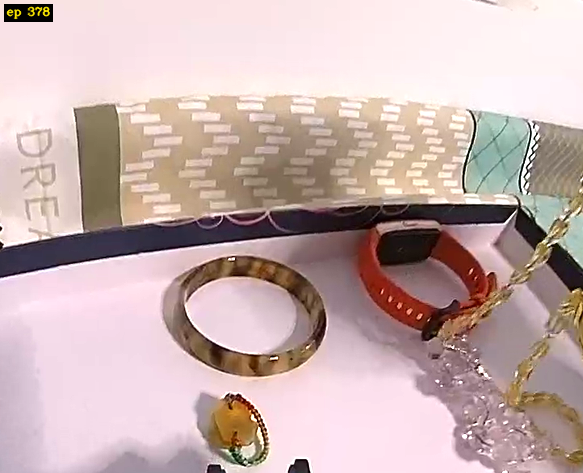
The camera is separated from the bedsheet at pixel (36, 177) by 235 millimeters.
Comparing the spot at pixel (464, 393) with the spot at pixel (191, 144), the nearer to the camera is the spot at pixel (464, 393).
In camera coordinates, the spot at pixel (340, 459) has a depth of 157 millimeters.
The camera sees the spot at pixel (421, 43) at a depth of 335 millimeters.
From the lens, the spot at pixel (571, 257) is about 256 millimeters away.
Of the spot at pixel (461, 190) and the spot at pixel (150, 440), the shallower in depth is the spot at pixel (150, 440).
